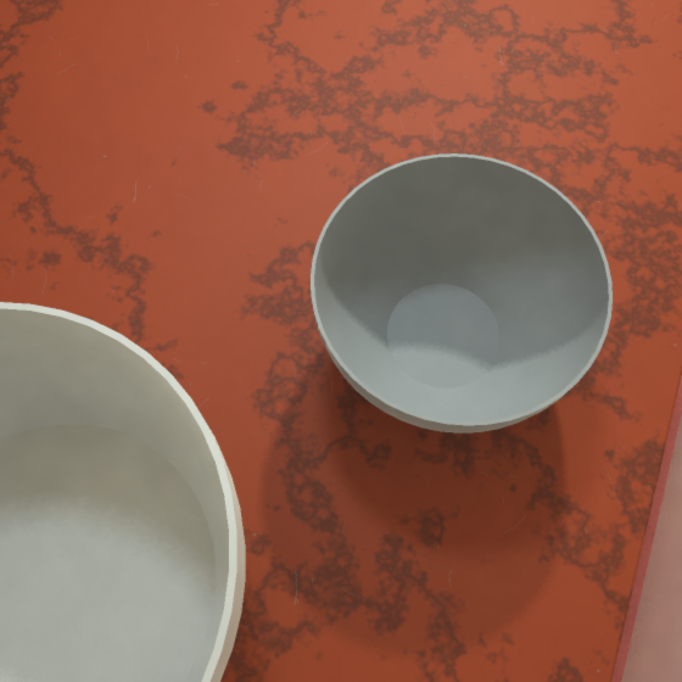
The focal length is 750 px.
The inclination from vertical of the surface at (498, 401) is 41 degrees.
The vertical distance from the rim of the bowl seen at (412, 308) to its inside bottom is 7.7 cm.
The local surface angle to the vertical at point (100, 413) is 26 degrees.
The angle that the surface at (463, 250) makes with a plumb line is 43 degrees.
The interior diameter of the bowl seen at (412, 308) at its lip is 15.3 cm.
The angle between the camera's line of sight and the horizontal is 68 degrees.
